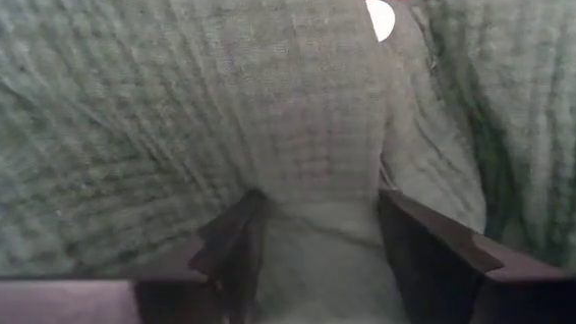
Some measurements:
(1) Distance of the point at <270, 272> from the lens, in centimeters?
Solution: About 9.7 cm
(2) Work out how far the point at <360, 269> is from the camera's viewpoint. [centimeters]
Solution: About 9.8 cm
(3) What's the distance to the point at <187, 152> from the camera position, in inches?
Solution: About 3.7 in
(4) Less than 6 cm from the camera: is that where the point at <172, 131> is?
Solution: No
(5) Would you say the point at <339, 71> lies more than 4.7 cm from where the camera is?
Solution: Yes
